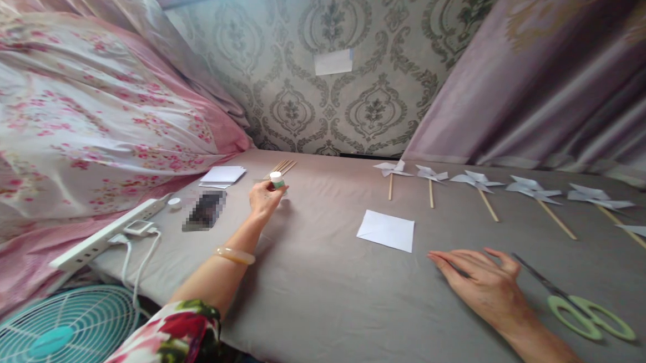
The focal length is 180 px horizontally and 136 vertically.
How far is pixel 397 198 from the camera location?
1.664 ft

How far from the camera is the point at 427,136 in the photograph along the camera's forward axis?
2.095ft

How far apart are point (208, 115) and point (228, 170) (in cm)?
29.0

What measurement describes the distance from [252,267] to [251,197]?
174 mm

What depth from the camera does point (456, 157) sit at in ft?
2.231

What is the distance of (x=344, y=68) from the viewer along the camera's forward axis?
612 mm

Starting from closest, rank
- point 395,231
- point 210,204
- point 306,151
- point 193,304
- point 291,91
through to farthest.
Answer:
point 193,304
point 395,231
point 210,204
point 291,91
point 306,151

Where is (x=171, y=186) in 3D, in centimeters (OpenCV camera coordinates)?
(-54.3, 2.3, 58.2)

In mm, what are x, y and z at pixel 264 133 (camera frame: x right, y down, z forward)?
(-317, -341, 915)

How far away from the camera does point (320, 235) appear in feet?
1.268

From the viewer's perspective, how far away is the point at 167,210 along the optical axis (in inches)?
18.07

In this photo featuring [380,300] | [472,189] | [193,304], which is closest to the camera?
[193,304]

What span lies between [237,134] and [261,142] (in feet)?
0.727

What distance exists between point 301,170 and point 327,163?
110 millimetres

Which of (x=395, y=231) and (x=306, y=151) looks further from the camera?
(x=306, y=151)

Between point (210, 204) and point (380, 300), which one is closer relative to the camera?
point (380, 300)

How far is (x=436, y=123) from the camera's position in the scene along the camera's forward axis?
1.978 feet

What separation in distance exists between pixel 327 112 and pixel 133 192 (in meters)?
0.779

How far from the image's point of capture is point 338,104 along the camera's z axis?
0.712 m

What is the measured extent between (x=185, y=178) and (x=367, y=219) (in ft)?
2.176

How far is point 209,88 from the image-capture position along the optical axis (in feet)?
2.221

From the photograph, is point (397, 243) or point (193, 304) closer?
point (193, 304)

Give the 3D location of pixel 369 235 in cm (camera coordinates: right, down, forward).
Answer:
(9.6, 15.3, 39.1)
